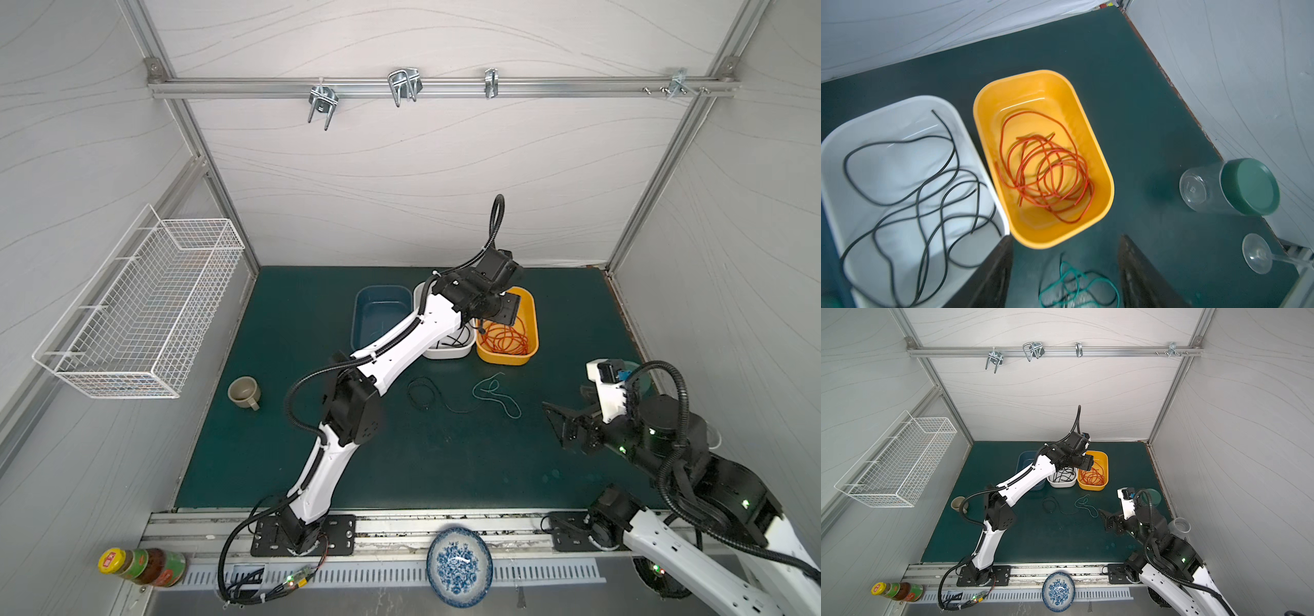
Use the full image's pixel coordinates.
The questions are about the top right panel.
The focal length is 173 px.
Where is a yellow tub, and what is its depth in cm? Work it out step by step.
Pixel: (981, 106)
Opposite edges: (1014, 76), (1073, 236)
Size in the image = sqrt((1073 - 1014)**2 + (236 - 76)**2) = 171 px
Physical size ~ 24.4 cm
Depth = focal length * physical size / size in the image = 173 * 24.4 / 171 = 24.7 cm
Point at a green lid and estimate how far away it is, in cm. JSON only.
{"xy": [1232, 186], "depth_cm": 25.7}
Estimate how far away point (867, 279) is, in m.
0.193
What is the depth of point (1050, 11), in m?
0.418
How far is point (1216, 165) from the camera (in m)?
0.296
